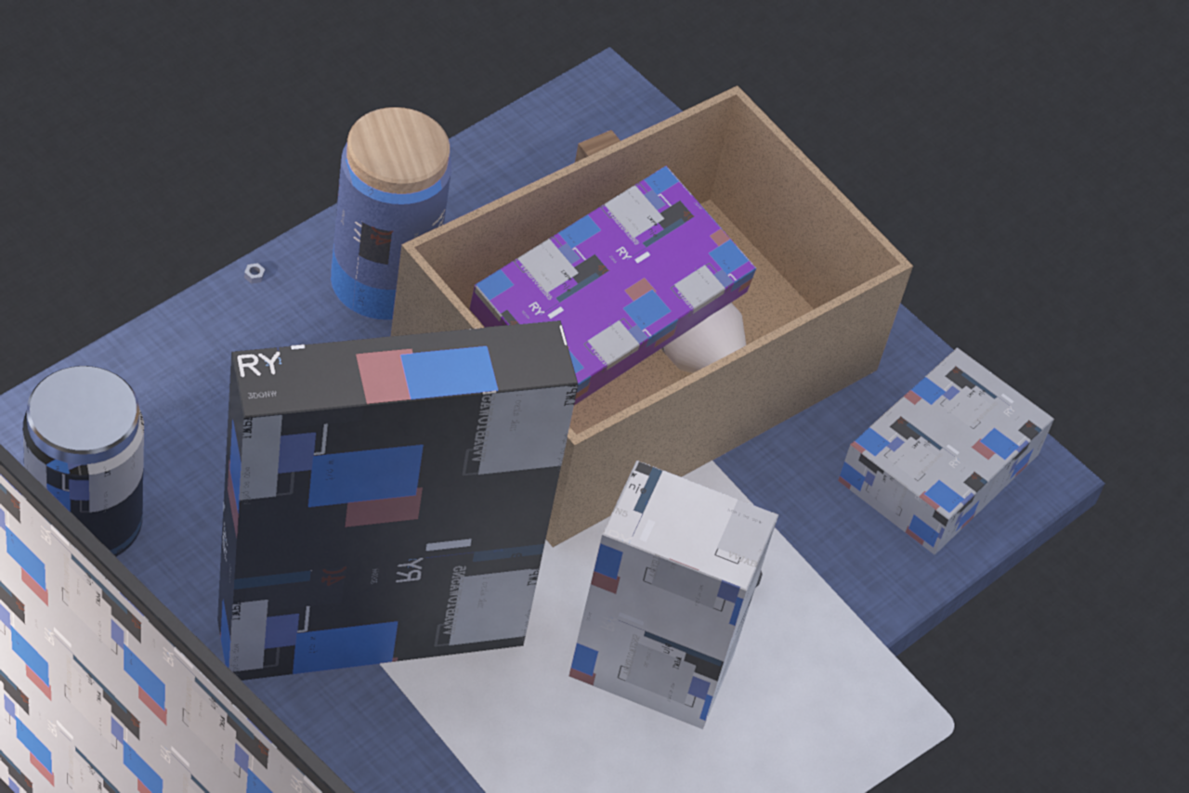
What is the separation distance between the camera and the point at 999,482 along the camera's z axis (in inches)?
80.22

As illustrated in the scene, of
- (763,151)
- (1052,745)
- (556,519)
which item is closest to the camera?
(556,519)

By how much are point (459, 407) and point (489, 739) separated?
28.9 cm

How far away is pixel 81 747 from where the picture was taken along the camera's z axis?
5.045 feet

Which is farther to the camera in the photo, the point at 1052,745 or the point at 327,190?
the point at 327,190

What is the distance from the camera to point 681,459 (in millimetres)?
2006

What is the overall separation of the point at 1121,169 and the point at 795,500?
125.1 centimetres

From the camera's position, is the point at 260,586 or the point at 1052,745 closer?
the point at 260,586

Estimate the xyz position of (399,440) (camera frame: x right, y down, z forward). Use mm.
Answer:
(-116, 26, 1702)

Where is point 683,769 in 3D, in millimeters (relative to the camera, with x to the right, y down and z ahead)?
(58, 245, 1883)

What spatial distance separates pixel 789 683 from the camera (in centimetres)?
193.5

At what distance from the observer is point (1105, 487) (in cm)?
288.1

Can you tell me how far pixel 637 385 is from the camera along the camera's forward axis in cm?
206.9

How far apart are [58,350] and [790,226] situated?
38.26 inches

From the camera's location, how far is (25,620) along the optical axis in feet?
4.908

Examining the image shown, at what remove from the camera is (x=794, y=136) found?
122.83 inches

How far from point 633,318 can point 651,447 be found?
0.095 m
